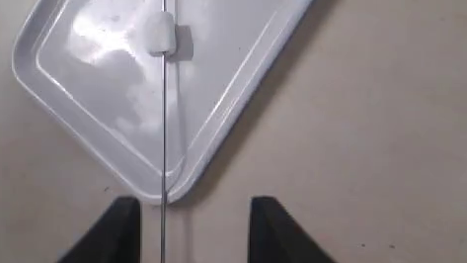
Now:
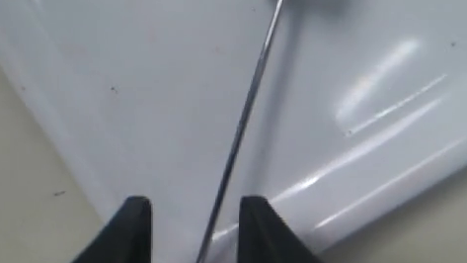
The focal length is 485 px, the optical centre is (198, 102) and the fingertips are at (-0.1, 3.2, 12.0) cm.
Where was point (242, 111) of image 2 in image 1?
[163, 111]
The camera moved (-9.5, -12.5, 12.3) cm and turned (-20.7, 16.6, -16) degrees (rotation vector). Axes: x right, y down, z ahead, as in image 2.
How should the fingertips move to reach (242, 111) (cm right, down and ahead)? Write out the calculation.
Same point in image 1: (163, 111)
Lens distortion: small
With the camera's turn undone = (163, 111) rotated by (20.7, -16.6, 16) degrees = (33, -109)
Shift in y = -109 - 111 = -220 px
Pixels from centre = -109 - 102 = -211 px
Depth = (focal length × move down - pixels from centre × move ahead) / shift = (485 × (-12.5) - (-211) × 12.3) / (-220) = (-6062.5 - (-2595.3)) / (-220) = -3467.2 / (-220) = 15.8 cm
Right of the camera = (x - centre x) × depth / focal length = (242 - 198) × 15.8 / 485 = 1.4 cm
Down from the camera = (y - centre y) × depth / focal length = (111 - 102) × 15.8 / 485 = 0.3 cm
Offset = (right, down, depth) - fingertips = (1.4, 0.3, 15.8) - (-0.1, 3.2, 12.0) = (1.5, -2.9, 3.8) cm
Between the fingers? no
